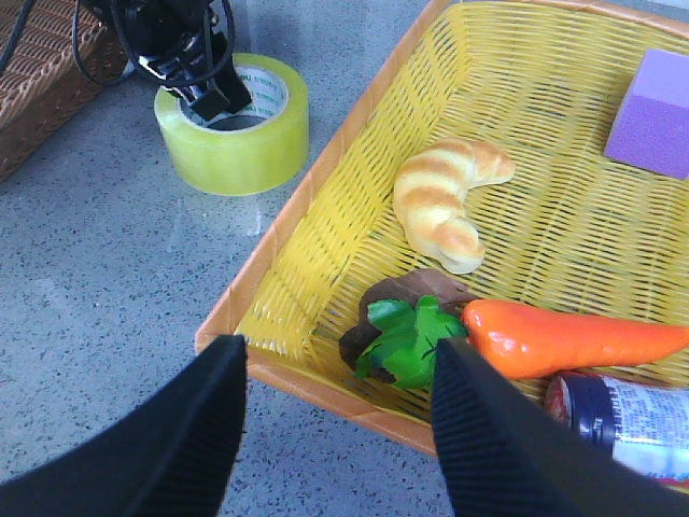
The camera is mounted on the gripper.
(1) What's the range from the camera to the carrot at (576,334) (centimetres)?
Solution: 27.6 cm.
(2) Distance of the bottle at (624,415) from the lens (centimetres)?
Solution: Looks like 24.1 cm.
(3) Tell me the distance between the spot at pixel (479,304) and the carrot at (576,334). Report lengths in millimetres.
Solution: The distance is about 53 mm.
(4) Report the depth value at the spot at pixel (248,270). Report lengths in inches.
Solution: The camera is 10.2 in from the spot at pixel (248,270).
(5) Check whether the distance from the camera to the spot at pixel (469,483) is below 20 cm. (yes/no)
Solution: yes
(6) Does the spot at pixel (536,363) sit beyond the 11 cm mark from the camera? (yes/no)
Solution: yes
